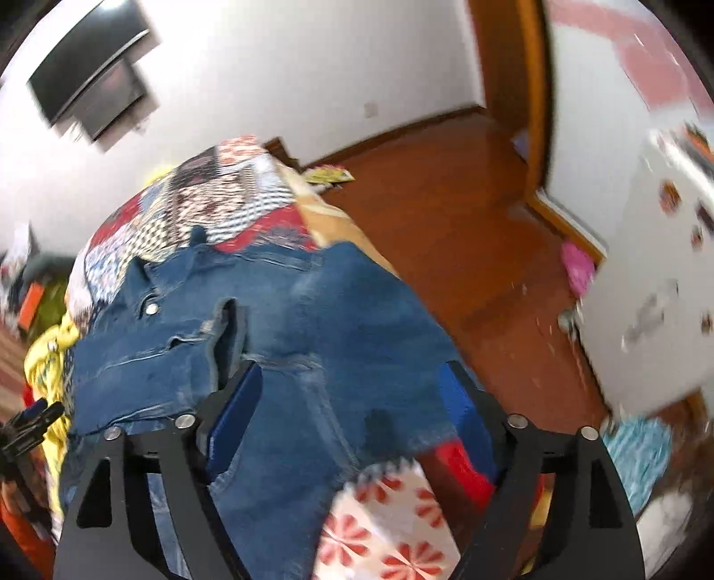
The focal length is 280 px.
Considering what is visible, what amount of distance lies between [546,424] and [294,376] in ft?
2.269

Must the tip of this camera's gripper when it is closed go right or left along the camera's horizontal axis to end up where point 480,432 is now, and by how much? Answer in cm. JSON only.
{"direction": "right", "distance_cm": 4.0}

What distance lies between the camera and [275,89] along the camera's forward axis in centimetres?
109.8

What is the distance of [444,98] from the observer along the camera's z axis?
1.422 meters

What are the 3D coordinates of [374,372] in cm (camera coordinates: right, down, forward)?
(1.9, 5.9, 20.4)

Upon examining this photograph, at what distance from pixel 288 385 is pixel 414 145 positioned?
1.615m

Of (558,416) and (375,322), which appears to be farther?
(558,416)

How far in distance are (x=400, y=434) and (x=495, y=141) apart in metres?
1.687

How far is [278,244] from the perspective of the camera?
1.066 ft

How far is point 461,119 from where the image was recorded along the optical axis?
1509mm

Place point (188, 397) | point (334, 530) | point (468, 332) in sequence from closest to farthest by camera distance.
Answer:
point (334, 530), point (188, 397), point (468, 332)

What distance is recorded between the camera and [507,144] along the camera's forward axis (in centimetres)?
121.4

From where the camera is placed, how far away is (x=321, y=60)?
105.4 centimetres

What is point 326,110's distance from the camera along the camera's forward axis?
1289mm

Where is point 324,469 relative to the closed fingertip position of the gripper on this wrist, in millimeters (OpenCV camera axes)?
(-18, 81, 30)

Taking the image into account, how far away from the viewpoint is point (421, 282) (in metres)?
0.892

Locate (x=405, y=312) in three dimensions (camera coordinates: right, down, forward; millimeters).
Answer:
(48, 14, 234)

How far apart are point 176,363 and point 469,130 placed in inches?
73.62

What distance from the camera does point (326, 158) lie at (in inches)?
59.25

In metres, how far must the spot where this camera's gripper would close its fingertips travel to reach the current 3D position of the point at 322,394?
0.078

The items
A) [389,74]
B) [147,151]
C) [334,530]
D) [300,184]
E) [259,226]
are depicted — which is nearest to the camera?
[334,530]

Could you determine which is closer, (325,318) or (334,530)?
(334,530)

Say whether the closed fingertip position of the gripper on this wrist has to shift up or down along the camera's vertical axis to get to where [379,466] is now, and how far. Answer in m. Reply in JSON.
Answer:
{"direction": "down", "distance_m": 0.079}

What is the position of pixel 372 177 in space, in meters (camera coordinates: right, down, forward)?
(0.123, -0.615, 1.336)

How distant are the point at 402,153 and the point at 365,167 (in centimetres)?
23.7

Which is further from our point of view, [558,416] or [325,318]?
[558,416]

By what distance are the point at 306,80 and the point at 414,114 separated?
2.421ft
